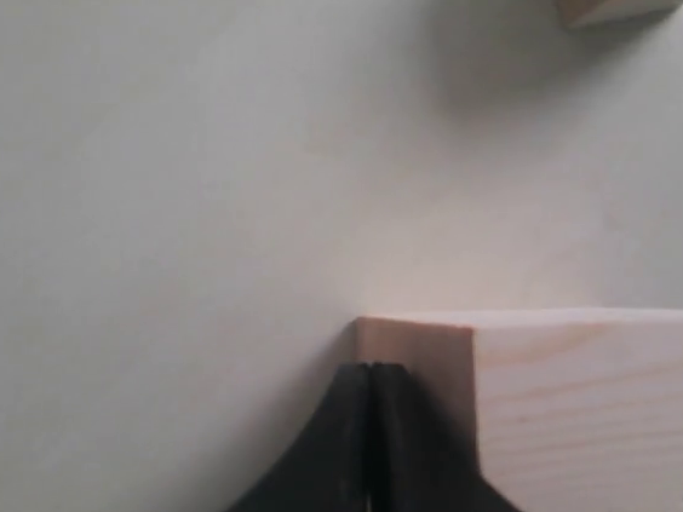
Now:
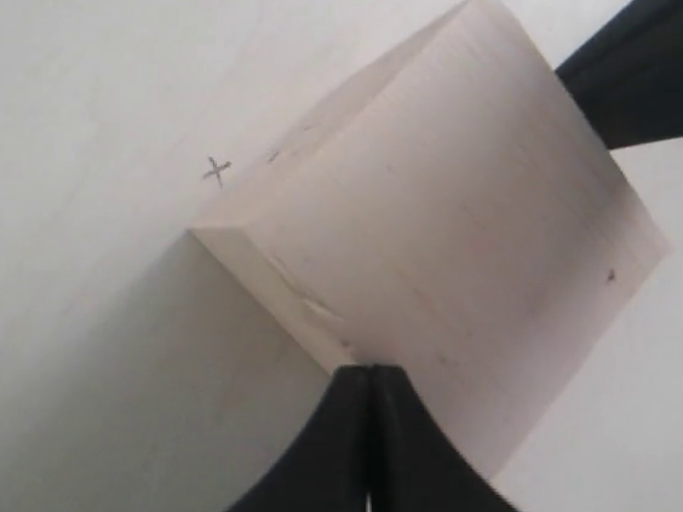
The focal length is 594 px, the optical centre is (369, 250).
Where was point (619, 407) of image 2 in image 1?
out of view
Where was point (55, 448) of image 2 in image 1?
out of view
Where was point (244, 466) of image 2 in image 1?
out of view
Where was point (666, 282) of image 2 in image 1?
out of view
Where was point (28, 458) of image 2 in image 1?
out of view
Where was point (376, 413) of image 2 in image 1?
on the gripper
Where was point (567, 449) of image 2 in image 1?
out of view
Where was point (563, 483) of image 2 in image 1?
out of view
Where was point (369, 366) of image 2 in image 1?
on the gripper
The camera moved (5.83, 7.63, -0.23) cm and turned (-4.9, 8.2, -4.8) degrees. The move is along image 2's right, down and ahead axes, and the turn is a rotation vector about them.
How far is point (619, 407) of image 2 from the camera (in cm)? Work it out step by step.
Match in image 1: out of view, so can't triangulate
Estimated depth: about 25.4 cm
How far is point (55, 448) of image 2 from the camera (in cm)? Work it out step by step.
Match in image 1: out of view, so can't triangulate
Estimated depth: about 16.8 cm
